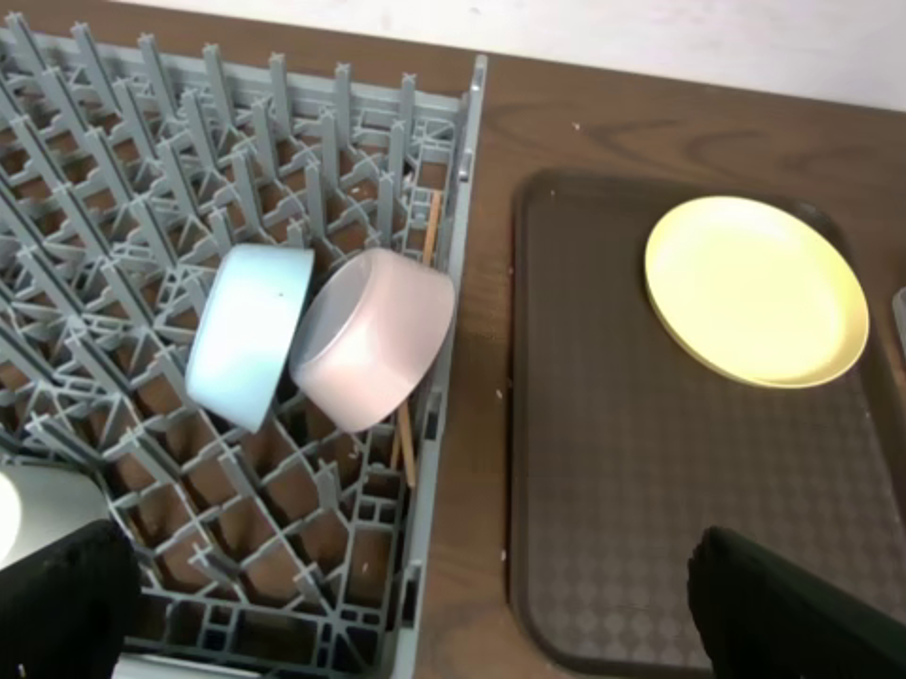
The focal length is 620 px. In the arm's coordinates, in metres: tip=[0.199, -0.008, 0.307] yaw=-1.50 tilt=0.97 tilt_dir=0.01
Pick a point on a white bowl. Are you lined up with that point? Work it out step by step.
White bowl: at (259, 291)
Where the gripper would land, going straight down: (363, 647)
Offset right in the image ≈ -0.066 m
Offset up in the image ≈ 0.167 m
Image right, in the arm's axes = (cos(yaw), sin(yaw)) = (cos(-1.50), sin(-1.50)) = (0.071, -0.997)
Image up, in the arm's axes = (-sin(yaw), cos(yaw)) = (0.997, 0.071)
Move = offset right × image right + offset up × image up = -0.066 × (0.071, -0.997) + 0.167 × (0.997, 0.071) = (0.162, 0.078) m
Target = tip + move = (0.199, -0.008) + (0.162, 0.078) = (0.361, 0.070) m
Length of the move = √(0.162² + 0.078²) = 0.180 m
Lined up (within 0.02 m)? 0.180 ≥ 0.02, so no
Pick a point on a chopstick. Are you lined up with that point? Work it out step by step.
Chopstick: at (410, 474)
Where the gripper would land, going straight down: (363, 647)
Offset right in the image ≈ 0.020 m
Offset up in the image ≈ 0.082 m
Image right, in the arm's axes = (cos(yaw), sin(yaw)) = (cos(-1.50), sin(-1.50)) = (0.071, -0.997)
Image up, in the arm's axes = (-sin(yaw), cos(yaw)) = (0.997, 0.071)
Move = offset right × image right + offset up × image up = 0.020 × (0.071, -0.997) + 0.082 × (0.997, 0.071) = (0.083, -0.014) m
Target = tip + move = (0.199, -0.008) + (0.083, -0.014) = (0.282, -0.022) m
Length of the move = √(0.083² + (-0.014)²) = 0.084 m
Lined up (within 0.02 m)? 0.084 ≥ 0.02, so no
